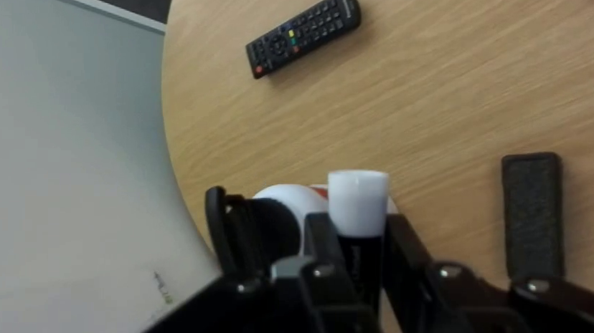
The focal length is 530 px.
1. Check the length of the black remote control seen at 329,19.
158mm.
